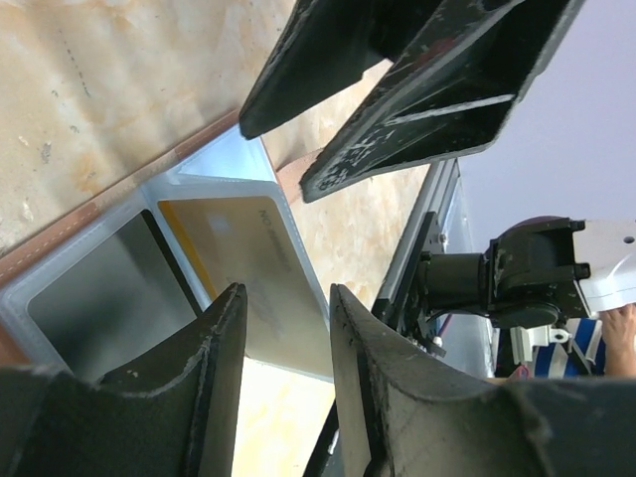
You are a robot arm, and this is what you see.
Prompt: How far back from the lens is the spot at (x=131, y=184)?
[A] 7 cm
[B] 31 cm
[C] 63 cm
[D] 15 cm
Response: [D] 15 cm

Prompt: Along the viewing direction, how far away is the spot at (x=174, y=392)?
[A] 4 cm
[B] 6 cm
[C] 2 cm
[D] 9 cm
Response: [B] 6 cm

Prompt: Tell me the distance between the spot at (x=236, y=302) and the spot at (x=174, y=392).
[A] 6 cm
[B] 14 cm
Response: [A] 6 cm

Prompt: Q: distance between the spot at (x=156, y=112) and the spot at (x=292, y=34)?
[A] 6 cm
[B] 3 cm
Response: [A] 6 cm

Prompt: Is the spot at (x=292, y=34) further away from the camera than the spot at (x=236, y=302)?
[A] Yes
[B] No
Response: [A] Yes

Prompt: Seen from the camera, which is farther off, the spot at (x=420, y=304) or the spot at (x=156, y=112)?
[A] the spot at (x=420, y=304)
[B] the spot at (x=156, y=112)
Response: [A] the spot at (x=420, y=304)

